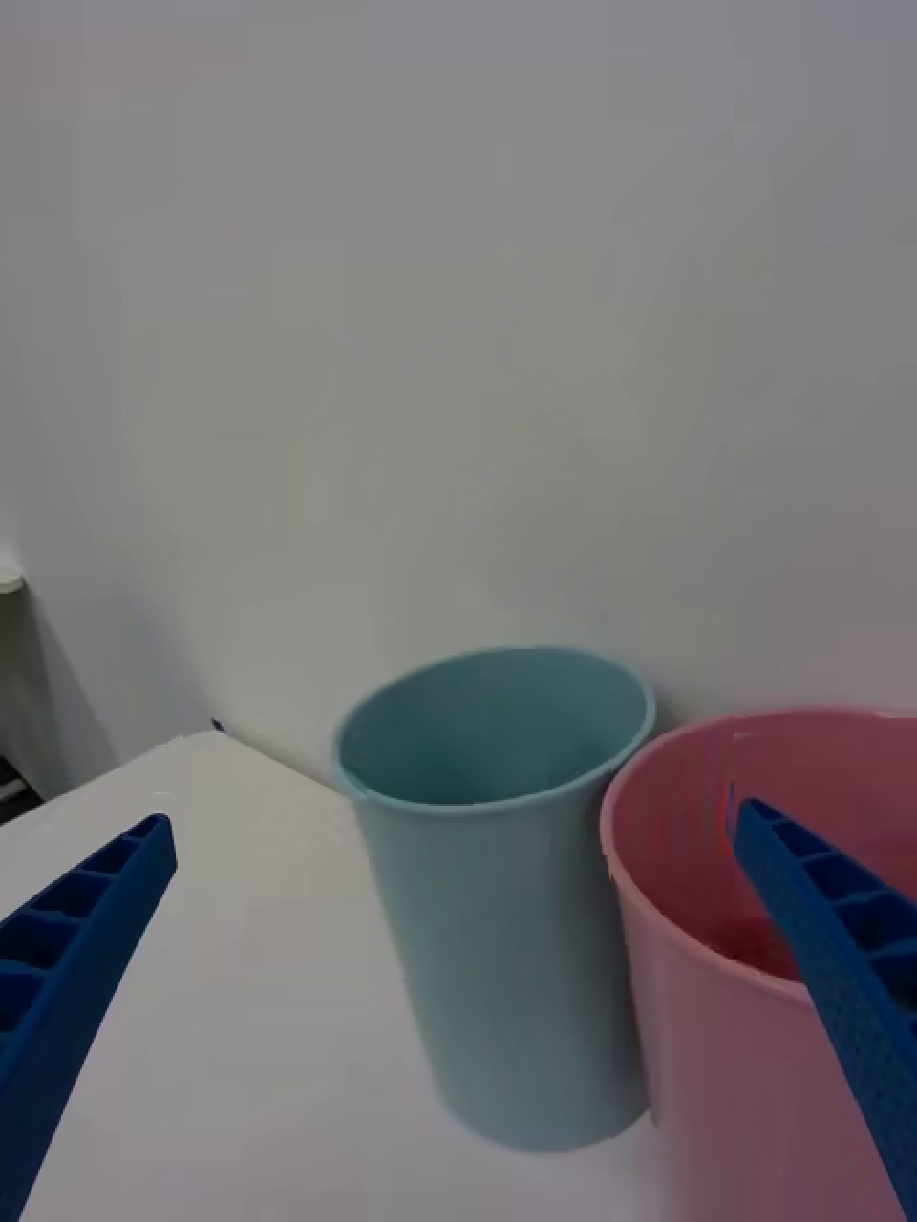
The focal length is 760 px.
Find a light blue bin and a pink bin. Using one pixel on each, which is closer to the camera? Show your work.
Light blue bin: at (495, 917), depth: about 34.2 cm
Pink bin: at (707, 993), depth: about 22.7 cm
Comparison: 22.7 < 34.2
Closer to the camera: pink bin
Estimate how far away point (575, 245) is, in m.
0.36
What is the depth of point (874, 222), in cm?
27.4
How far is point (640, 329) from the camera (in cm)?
35.5
